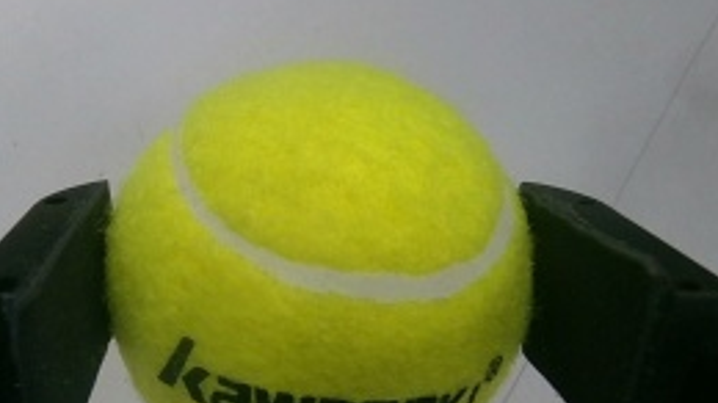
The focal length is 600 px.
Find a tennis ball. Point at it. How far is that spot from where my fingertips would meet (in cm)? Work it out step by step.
Where the fingertips would meet: at (300, 250), depth ≈ 10.8 cm
Tennis ball: at (318, 236), depth ≈ 8.3 cm
Ahead = object depth - fingertip depth = 8.3 - 10.8 = -2.5 cm
Right of the fingertips ≈ 0.2 cm
Down from the fingertips ≈ -0.1 cm
Straight-line distance = sqrt(ahead^2 + right^2 + down^2) = sqrt((-2.5)^2 + 0.2^2 + (-0.1)^2) = 2.5 cm
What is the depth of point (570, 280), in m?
0.094
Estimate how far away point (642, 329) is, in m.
0.079
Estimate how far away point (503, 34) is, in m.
0.263
